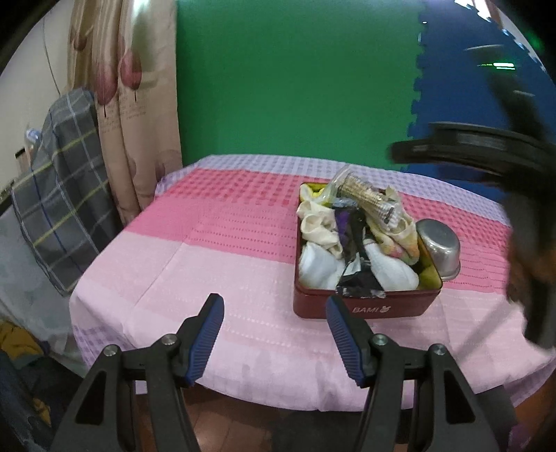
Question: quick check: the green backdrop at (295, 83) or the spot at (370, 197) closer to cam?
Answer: the spot at (370, 197)

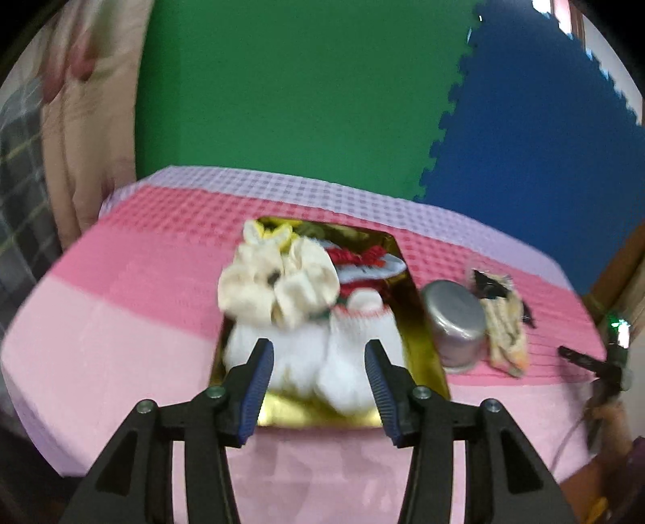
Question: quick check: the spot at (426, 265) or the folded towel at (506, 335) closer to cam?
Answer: the folded towel at (506, 335)

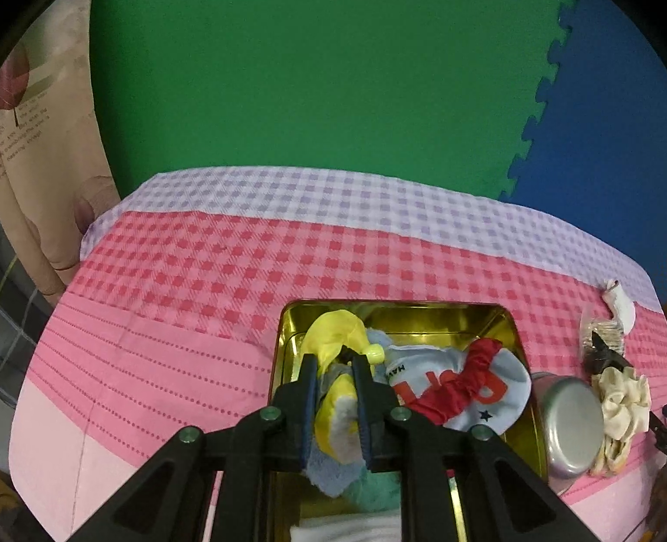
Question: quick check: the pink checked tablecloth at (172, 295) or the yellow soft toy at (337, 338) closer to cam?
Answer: the yellow soft toy

